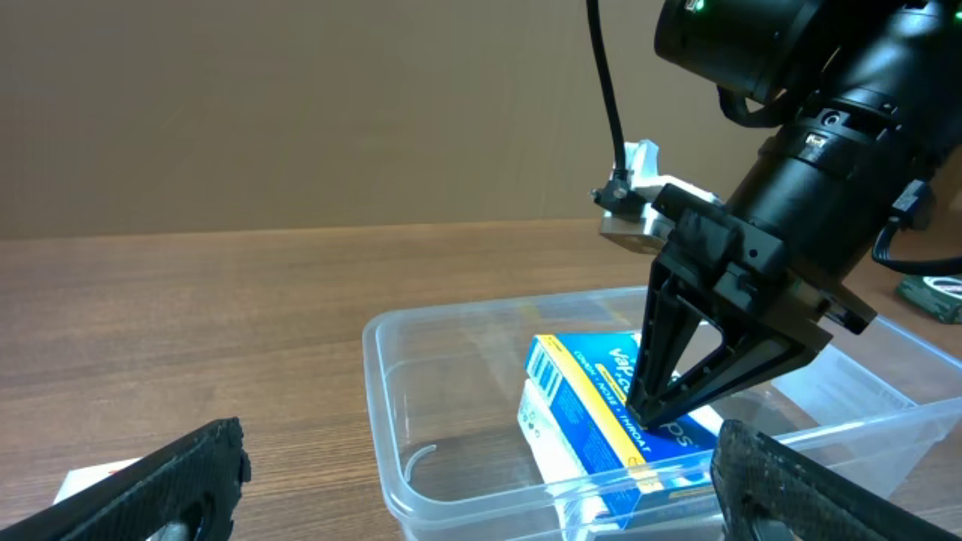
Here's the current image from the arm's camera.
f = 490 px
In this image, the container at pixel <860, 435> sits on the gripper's right.
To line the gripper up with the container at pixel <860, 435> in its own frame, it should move 183 millimeters right and 102 millimeters down.
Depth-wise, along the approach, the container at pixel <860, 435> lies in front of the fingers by 105 millimeters.
